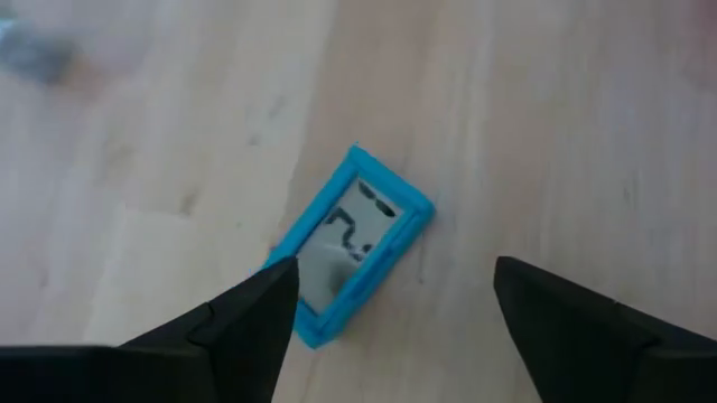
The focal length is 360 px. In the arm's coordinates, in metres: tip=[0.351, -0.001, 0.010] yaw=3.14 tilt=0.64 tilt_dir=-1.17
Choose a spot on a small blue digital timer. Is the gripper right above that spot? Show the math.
Small blue digital timer: at (364, 218)
Where the gripper would land: (405, 271)
Error right in the picture ≈ -0.011 m
Error up in the picture ≈ 0.018 m
Picture right, in the arm's axes = (cos(yaw), sin(yaw)) = (cos(3.14), sin(3.14)) = (-1.000, 0.002)
Picture up, in the arm's axes = (-sin(yaw), cos(yaw)) = (-0.002, -1.000)
Move = error right * picture right + error up * picture up = -0.011 * (-1.000, 0.002) + 0.018 * (-0.002, -1.000) = (0.011, -0.018) m
Target = tip + move = (0.351, -0.001) + (0.011, -0.018) = (0.362, -0.019) m
Length of the move = sqrt(0.011^2 + (-0.018)^2) = 0.021 m
Lined up (within 0.02 m)? 0.021 >= 0.02, so no
